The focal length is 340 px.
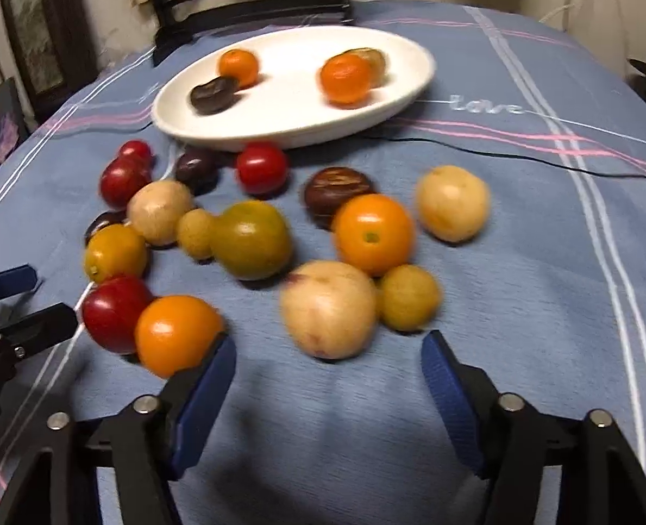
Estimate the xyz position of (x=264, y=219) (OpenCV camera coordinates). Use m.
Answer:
(-0.026, -0.019, 0.146)

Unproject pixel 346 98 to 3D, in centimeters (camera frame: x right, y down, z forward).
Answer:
(1.8, -12.8, 23.9)

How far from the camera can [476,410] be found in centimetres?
7.1

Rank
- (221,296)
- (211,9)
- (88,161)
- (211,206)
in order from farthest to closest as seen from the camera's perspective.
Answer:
(211,9) > (88,161) > (211,206) > (221,296)

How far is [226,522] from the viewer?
0.093 m

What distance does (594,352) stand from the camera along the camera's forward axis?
11.5 centimetres

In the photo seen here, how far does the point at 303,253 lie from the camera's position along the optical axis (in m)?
0.172

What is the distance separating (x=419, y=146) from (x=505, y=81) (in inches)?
6.47

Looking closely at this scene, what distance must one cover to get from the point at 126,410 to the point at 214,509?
0.209ft

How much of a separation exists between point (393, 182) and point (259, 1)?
1.594ft

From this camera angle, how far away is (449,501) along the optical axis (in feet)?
0.305

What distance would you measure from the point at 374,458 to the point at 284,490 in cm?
3.6

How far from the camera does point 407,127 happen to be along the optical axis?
9.08 inches

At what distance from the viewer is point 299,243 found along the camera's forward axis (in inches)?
6.97

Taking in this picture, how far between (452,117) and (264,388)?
9.19 inches

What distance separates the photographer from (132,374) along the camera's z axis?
138mm

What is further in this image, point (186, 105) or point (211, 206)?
point (186, 105)

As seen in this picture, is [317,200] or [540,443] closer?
[540,443]

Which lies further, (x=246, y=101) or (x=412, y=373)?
(x=246, y=101)

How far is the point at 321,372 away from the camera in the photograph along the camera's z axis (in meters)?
0.132

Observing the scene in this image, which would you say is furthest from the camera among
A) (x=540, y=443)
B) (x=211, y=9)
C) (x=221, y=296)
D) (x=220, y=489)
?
(x=211, y=9)

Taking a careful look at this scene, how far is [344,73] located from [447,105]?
0.302 ft

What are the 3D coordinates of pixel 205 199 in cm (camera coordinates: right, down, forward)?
(-7.7, -4.1, 20.8)
